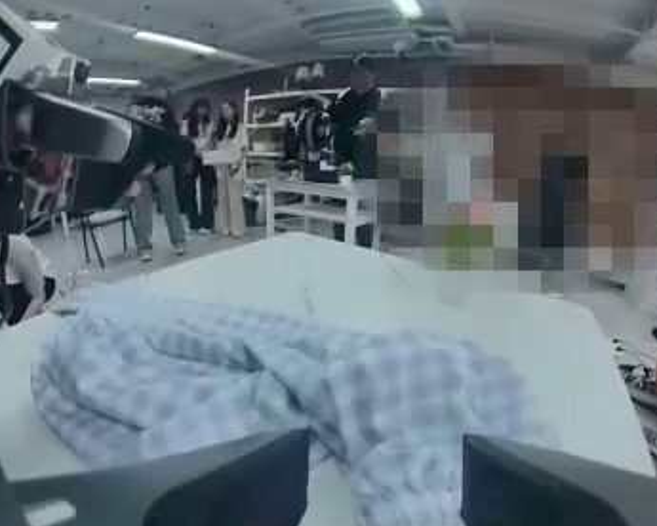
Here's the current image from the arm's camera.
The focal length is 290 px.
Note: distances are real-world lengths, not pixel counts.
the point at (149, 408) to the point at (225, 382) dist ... 70 mm
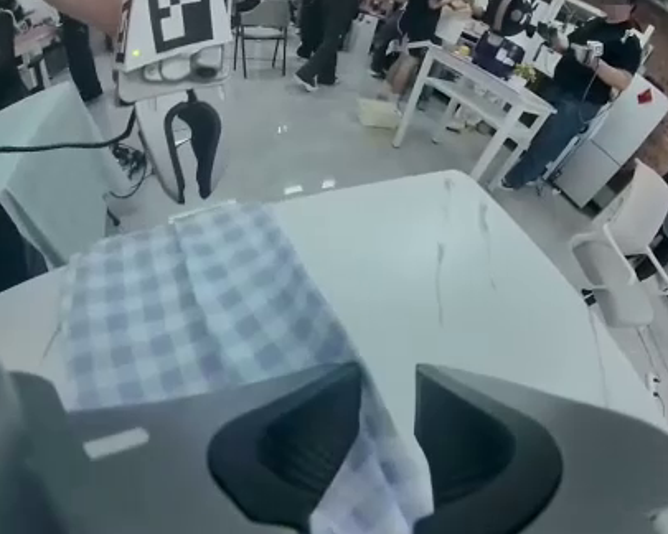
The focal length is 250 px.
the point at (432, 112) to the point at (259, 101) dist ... 1869 mm
